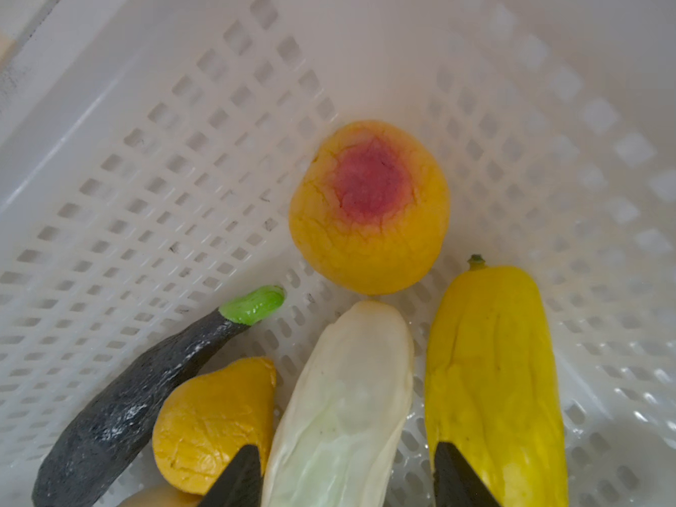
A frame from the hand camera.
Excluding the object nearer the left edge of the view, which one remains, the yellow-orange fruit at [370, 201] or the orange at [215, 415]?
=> the yellow-orange fruit
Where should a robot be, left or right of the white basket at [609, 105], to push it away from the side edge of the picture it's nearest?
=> right
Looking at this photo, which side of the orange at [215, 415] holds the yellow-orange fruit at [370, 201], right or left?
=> right
